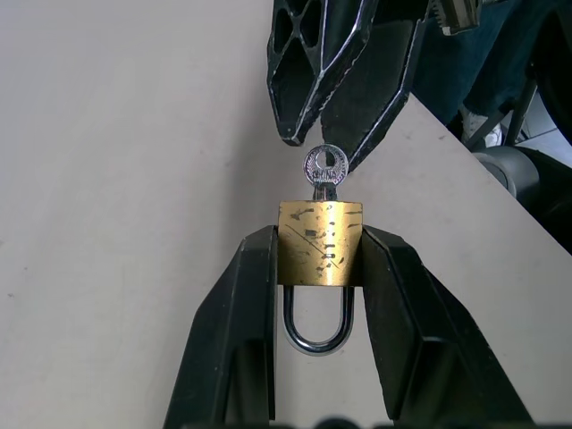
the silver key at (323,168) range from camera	97 mm
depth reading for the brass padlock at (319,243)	87 mm
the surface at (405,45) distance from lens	94 mm
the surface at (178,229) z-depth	212 mm
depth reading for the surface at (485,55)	603 mm
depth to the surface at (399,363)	66 mm
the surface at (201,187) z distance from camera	227 mm
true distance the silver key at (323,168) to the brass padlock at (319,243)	22 mm
